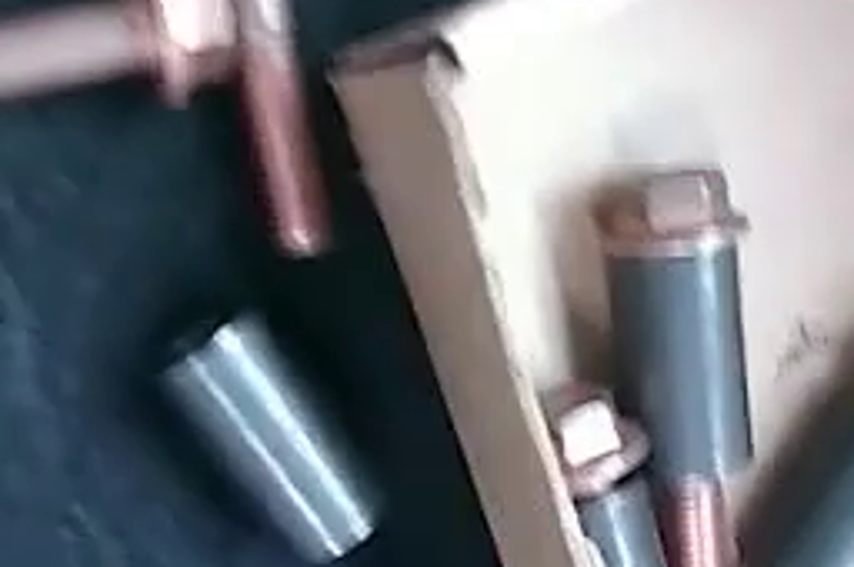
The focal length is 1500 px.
Based on the photo, the length of the short dark sleeve is estimated at 0.038 m.
Width-wise, the short dark sleeve comes in at 0.016 m.
The cardboard box has a depth from the camera of 0.206 m.
The range from the camera to the short dark sleeve is 0.205 m.
